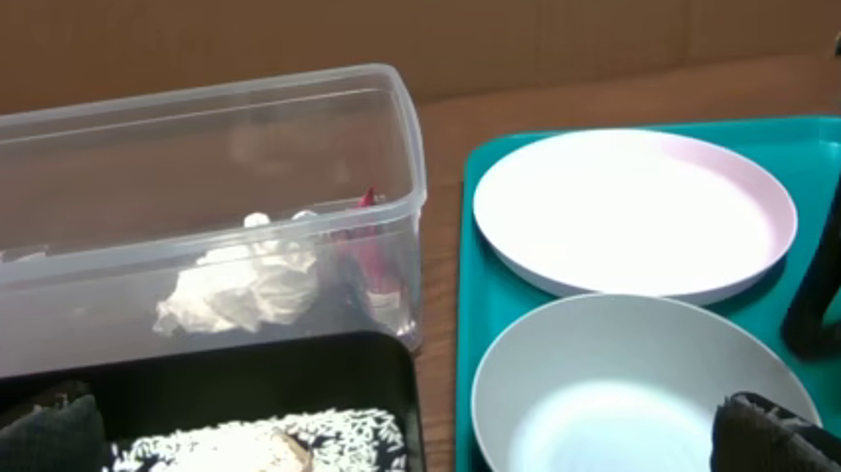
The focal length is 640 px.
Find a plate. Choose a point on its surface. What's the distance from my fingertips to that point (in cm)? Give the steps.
Where the fingertips would meet: pixel (404, 418), depth ≈ 9.5 cm
Plate: pixel (638, 212), depth ≈ 40.9 cm
Forward = object depth − fingertip depth = 40.9 − 9.5 = 31.4 cm
Right of the fingertips ≈ 14.7 cm
Down from the fingertips ≈ -2.1 cm
Total distance = √(forward² + right² + down²) = √(31.4² + 14.7² + (-2.1)²) = 34.7 cm
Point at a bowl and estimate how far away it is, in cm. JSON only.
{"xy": [609, 376], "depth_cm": 28.3}
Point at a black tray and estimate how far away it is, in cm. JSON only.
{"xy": [247, 384], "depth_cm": 29.0}
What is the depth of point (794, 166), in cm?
44.0
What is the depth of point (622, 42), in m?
0.605
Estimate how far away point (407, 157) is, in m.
0.322
